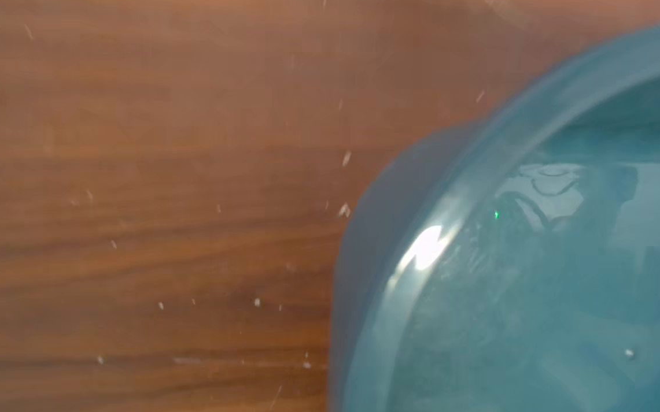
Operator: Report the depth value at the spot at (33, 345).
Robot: Estimated at 152 millimetres.
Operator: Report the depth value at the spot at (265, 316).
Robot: Estimated at 163 millimetres.
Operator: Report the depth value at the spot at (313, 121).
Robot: Estimated at 181 millimetres.
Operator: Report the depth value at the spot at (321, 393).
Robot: Estimated at 160 millimetres.
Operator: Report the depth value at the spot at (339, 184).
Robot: Estimated at 177 millimetres.
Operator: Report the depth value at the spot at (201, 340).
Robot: Estimated at 159 millimetres.
